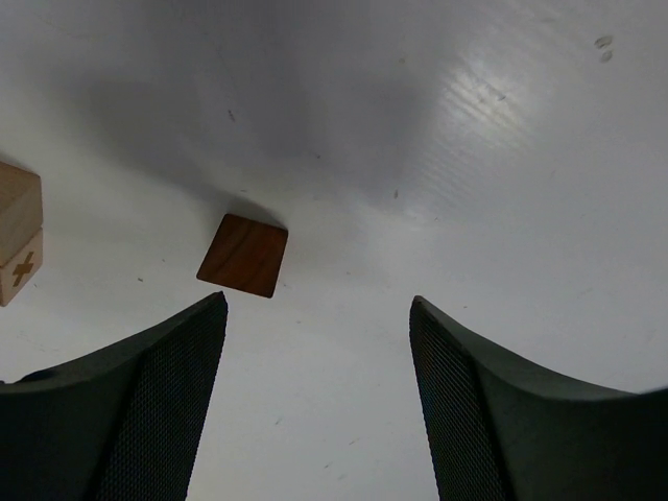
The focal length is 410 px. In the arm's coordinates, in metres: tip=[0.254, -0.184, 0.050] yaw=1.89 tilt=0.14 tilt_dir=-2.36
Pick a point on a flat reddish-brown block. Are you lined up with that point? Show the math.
Flat reddish-brown block: at (242, 255)
Going straight down, the gripper lands at: (327, 221)
Error right in the image: about -0.033 m
Error up in the image: about -0.001 m
Image right, in the arm's axes = (cos(yaw), sin(yaw)) = (cos(1.89), sin(1.89)) = (-0.314, 0.949)
Image up, in the arm's axes = (-sin(yaw), cos(yaw)) = (-0.949, -0.314)
Move = error right * image right + error up * image up = -0.033 * (-0.314, 0.949) + (-0.001) * (-0.949, -0.314) = (0.011, -0.031) m
Target = tip + move = (0.254, -0.184) + (0.011, -0.031) = (0.265, -0.215) m
Distance to move = sqrt(0.011^2 + (-0.031)^2) = 0.033 m
Lined up (within 0.02 m)? 0.033 >= 0.02, so no
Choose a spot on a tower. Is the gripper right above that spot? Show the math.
Tower: at (16, 214)
Going straight down, the gripper lands at: (327, 221)
Error right in the image: about -0.129 m
Error up in the image: about 0.012 m
Image right, in the arm's axes = (cos(yaw), sin(yaw)) = (cos(1.89), sin(1.89)) = (-0.314, 0.949)
Image up, in the arm's axes = (-sin(yaw), cos(yaw)) = (-0.949, -0.314)
Move = error right * image right + error up * image up = -0.129 * (-0.314, 0.949) + 0.012 * (-0.949, -0.314) = (0.029, -0.126) m
Target = tip + move = (0.254, -0.184) + (0.029, -0.126) = (0.283, -0.310) m
Distance to move = sqrt(0.029^2 + (-0.126)^2) = 0.129 m
Lined up (within 0.02 m)? 0.129 >= 0.02, so no
